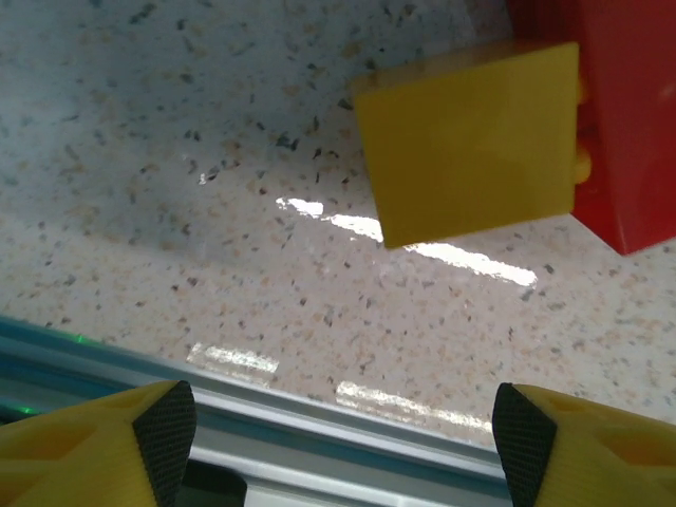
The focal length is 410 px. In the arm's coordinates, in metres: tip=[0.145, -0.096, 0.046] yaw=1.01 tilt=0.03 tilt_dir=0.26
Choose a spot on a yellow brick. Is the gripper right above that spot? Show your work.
Yellow brick: pixel (470, 148)
Spot straight below the gripper: (341, 299)
Error right in the image ≈ 0.024 m
Error up in the image ≈ 0.055 m
Image right, in the arm's axes = (cos(yaw), sin(yaw)) = (cos(1.01), sin(1.01)) = (0.532, 0.847)
Image up, in the arm's axes = (-sin(yaw), cos(yaw)) = (-0.847, 0.532)
Move = error right × image right + error up × image up = 0.024 × (0.532, 0.847) + 0.055 × (-0.847, 0.532) = (-0.034, 0.050) m
Target = tip + move = (0.145, -0.096) + (-0.034, 0.050) = (0.111, -0.046) m
Length of the move = √((-0.034)² + 0.050²) = 0.060 m
Lined up (within 0.02 m)? 0.060 ≥ 0.02, so no
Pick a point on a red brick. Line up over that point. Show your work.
Red brick: pixel (628, 116)
Spot straight below the gripper: (341, 299)
Error right in the image ≈ 0.052 m
Error up in the image ≈ 0.061 m
Image right, in the arm's axes = (cos(yaw), sin(yaw)) = (cos(1.01), sin(1.01)) = (0.532, 0.847)
Image up, in the arm's axes = (-sin(yaw), cos(yaw)) = (-0.847, 0.532)
Move = error right × image right + error up × image up = 0.052 × (0.532, 0.847) + 0.061 × (-0.847, 0.532) = (-0.024, 0.076) m
Target = tip + move = (0.145, -0.096) + (-0.024, 0.076) = (0.121, -0.020) m
Length of the move = √((-0.024)² + 0.076²) = 0.080 m
Lined up before moving (within 0.02 m)? 0.080 ≥ 0.02, so no
